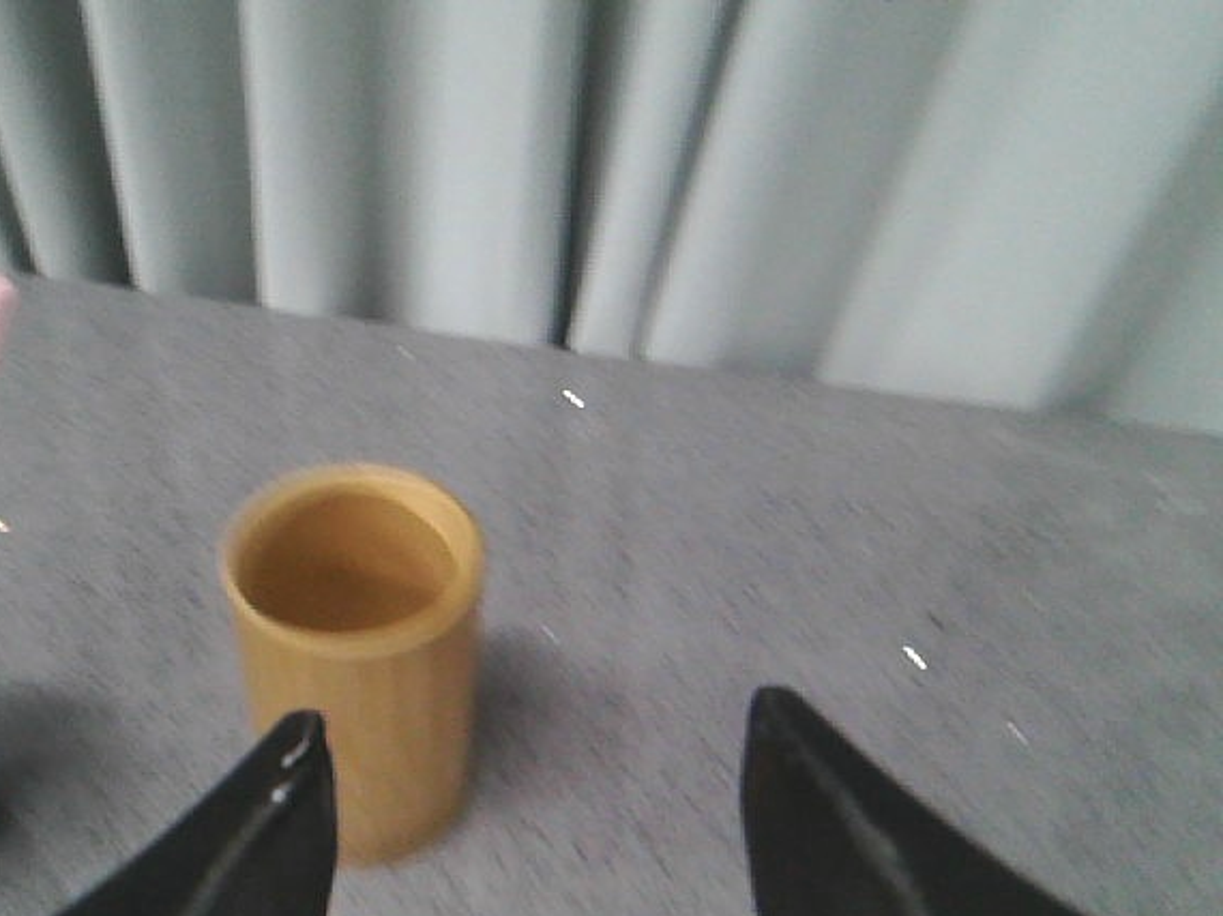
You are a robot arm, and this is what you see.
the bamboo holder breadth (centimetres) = 7.6
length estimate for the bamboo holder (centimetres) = 14.4
